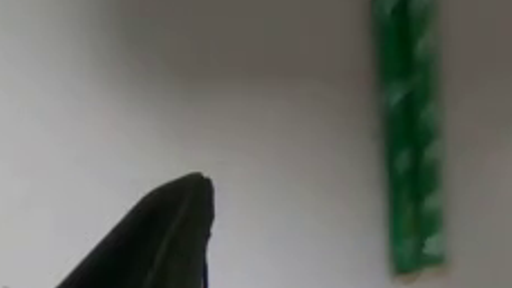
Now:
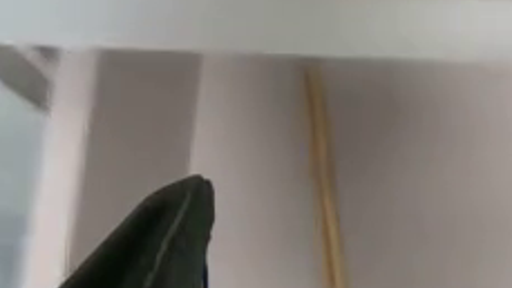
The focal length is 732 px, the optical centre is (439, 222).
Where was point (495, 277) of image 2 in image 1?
out of view
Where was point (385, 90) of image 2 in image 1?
out of view
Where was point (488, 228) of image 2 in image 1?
out of view
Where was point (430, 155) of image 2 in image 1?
out of view
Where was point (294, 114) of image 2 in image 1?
out of view
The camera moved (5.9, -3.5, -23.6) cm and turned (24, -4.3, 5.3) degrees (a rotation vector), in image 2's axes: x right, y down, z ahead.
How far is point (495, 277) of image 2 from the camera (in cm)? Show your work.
In image 1: out of view, so can't triangulate
Depth ≈ 40.7 cm
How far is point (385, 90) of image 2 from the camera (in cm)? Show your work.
In image 1: out of view, so can't triangulate
Depth ≈ 43.2 cm
